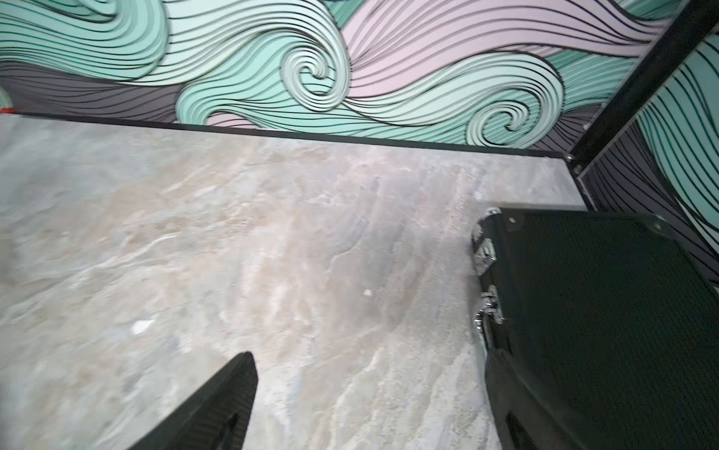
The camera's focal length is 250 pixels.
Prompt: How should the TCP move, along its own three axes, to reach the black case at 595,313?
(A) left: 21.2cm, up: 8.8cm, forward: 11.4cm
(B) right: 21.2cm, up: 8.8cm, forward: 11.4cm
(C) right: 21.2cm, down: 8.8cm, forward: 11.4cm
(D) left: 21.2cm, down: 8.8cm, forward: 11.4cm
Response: (C)

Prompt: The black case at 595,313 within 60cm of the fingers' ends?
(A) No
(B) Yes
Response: (B)

